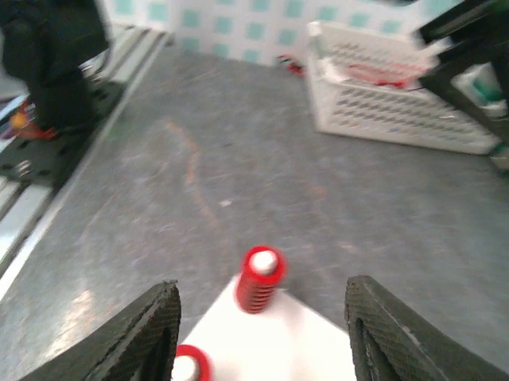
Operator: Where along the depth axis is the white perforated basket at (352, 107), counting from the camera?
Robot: 40 centimeters
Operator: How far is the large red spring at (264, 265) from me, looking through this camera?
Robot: 20 centimeters
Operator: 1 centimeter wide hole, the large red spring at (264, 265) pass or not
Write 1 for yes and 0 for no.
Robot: 0
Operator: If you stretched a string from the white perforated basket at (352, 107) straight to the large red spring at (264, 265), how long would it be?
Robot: 28 centimeters
